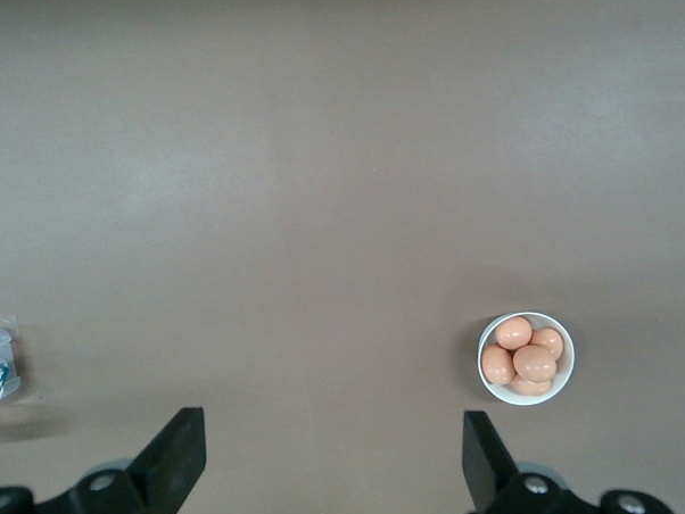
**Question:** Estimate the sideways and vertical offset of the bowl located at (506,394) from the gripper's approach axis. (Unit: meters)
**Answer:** right 0.188 meters; down 0.151 meters

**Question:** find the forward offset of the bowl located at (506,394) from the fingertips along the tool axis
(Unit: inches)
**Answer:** about 14.4 inches

